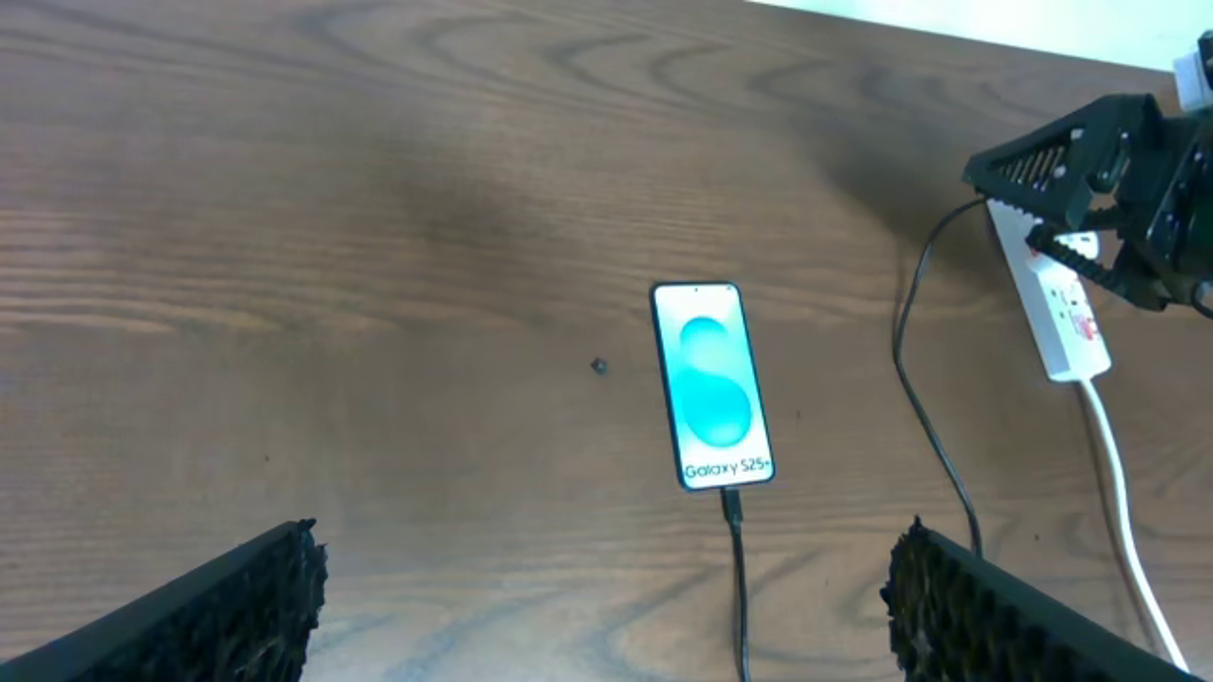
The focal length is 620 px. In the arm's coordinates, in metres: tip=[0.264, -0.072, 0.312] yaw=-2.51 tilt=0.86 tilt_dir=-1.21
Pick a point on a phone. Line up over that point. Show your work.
Phone: pixel (709, 376)
Spot straight below the gripper: (454, 570)
Error right in the picture ≈ 0.177 m
Error up in the picture ≈ 0.142 m
Picture right, in the arm's axes = (cos(yaw), sin(yaw)) = (cos(-2.51), sin(-2.51)) = (-0.807, -0.590)
Picture up, in the arm's axes = (-sin(yaw), cos(yaw)) = (0.590, -0.807)
Move = error right · picture right + error up · picture up = 0.177 · (-0.807, -0.590) + 0.142 · (0.590, -0.807) = (-0.059, -0.219) m
New position = tip + move = (0.264, -0.072) + (-0.059, -0.219) = (0.205, -0.291) m
Length of the move = √((-0.059)² + (-0.219)²) = 0.227 m
Lined up to begin with (within 0.02 m)? 0.227 ≥ 0.02, so no
